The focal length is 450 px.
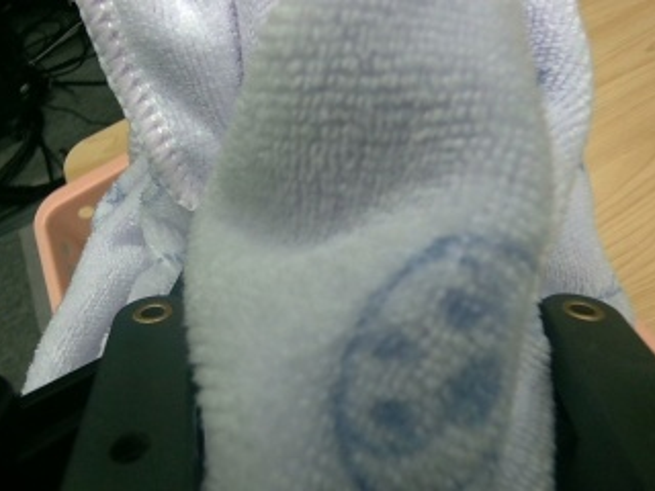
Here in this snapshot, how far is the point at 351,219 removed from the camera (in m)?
0.07

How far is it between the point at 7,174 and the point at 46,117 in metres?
0.20

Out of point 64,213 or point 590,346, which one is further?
point 64,213

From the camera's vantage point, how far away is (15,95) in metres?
1.18

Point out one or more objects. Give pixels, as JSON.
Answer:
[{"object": "white towel", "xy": [369, 307]}]

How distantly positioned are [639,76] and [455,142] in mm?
356

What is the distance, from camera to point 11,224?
120.1 cm

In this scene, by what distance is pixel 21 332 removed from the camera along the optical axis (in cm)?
104.6

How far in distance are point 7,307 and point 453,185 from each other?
4.329 ft

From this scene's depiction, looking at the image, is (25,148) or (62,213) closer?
(62,213)

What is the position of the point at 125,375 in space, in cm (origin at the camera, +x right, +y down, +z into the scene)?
(-3.0, 1.9, 6.4)

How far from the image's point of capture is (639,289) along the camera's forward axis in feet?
0.86

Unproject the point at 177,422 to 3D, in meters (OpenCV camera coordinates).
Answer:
(-0.019, 0.023, 0.056)

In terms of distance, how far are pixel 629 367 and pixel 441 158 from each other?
1.62 inches

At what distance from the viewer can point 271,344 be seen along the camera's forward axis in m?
0.07

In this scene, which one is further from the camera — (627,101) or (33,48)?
(33,48)

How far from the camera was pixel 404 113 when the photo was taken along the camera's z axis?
64mm

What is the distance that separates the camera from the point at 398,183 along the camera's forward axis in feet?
0.22
